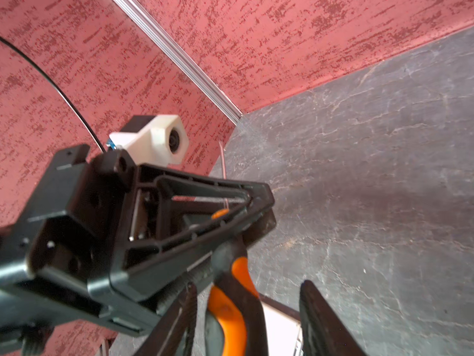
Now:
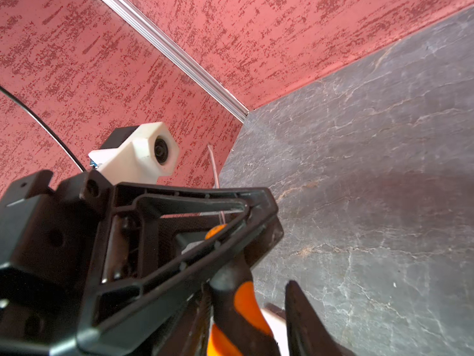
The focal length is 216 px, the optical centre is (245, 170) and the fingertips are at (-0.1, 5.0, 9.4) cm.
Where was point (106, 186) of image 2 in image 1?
[131, 164]
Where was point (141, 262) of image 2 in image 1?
[158, 229]
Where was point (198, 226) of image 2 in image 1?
[203, 209]
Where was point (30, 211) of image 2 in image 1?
[78, 174]
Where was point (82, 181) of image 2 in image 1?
[116, 156]
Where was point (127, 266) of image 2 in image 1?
[148, 231]
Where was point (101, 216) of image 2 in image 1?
[127, 188]
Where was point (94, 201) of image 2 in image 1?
[123, 175]
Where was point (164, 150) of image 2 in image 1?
[176, 141]
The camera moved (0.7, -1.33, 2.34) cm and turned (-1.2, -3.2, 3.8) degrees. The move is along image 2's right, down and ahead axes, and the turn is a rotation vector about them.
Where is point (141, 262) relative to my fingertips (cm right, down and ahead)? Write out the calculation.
Match in image 1: (158, 229)
Lens distortion: small
Corrected for the turn = (158, 229) rotated by (1.2, 3.2, -3.8) degrees = (176, 228)
Shift in x = 176 − 141 = 35 px
Pixels from centre = 176 − 245 = -69 px
Depth = (focal length × move right − pixels from centre × move ahead) / shift = (216 × 0.7 − (-69) × 2.34) / 35 = (151.2 − (-161.46)) / 35 = 312.66 / 35 = 8.9 cm
Right of the camera ≈ -4.3 cm
Down from the camera ≈ 3.6 cm
Offset = (right, down, depth) − fingertips = (-4.3, 3.6, 8.9) − (-0.1, 5.0, 9.4) = (-4.2, -1.4, -0.5) cm
Would closing now pinch that exact spot? maybe
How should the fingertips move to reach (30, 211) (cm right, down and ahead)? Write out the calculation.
Match in image 1: (78, 174)
Lens distortion: small
Corrected for the turn = (78, 174) rotated by (1.2, 3.2, -3.8) degrees = (97, 180)
Shift in x = 97 − 30 = 67 px
Pixels from centre = 97 − 245 = -148 px
Depth = (focal length × move right − pixels from centre × move ahead) / shift = (216 × 0.7 − (-148) × 2.34) / 67 = (151.2 − (-346.32)) / 67 = 497.52 / 67 = 7.4 cm
Right of the camera = (x − centre x) × depth / focal length = (30 − 245) × 7.4 / 216 = -7.4 cm
Down from the camera = (y − centre y) × depth / focal length = (211 − 170) × 7.4 / 216 = 1.4 cm
Offset = (right, down, depth) − fingertips = (-7.4, 1.4, 7.4) − (-0.1, 5.0, 9.4) = (-7.3, -3.6, -2.0) cm
Would closing now pinch that exact spot? no
